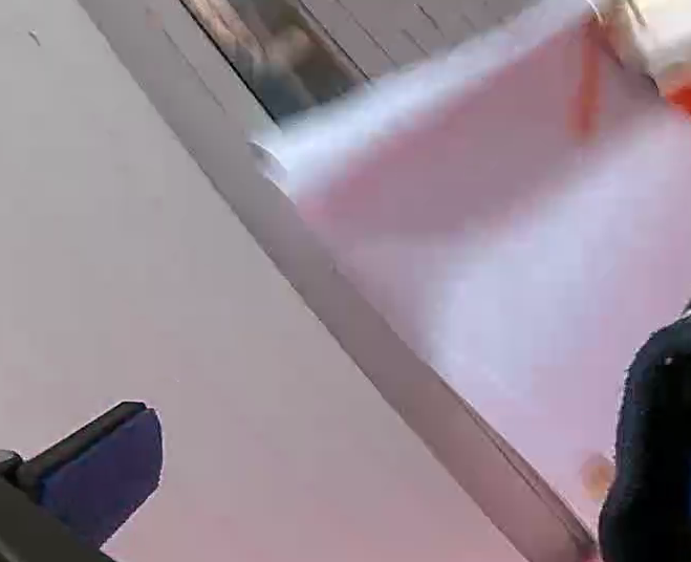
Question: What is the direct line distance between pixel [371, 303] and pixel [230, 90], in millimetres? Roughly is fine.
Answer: 99 mm.

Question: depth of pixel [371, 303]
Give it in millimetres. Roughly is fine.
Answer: 287 mm.

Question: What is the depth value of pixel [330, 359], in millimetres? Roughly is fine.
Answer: 280 mm.

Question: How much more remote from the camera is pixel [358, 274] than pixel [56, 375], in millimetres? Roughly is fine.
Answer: 38 mm.

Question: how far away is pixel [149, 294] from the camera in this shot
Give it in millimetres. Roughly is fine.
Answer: 263 mm.

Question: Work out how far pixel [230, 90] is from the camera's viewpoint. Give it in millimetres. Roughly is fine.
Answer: 297 mm.

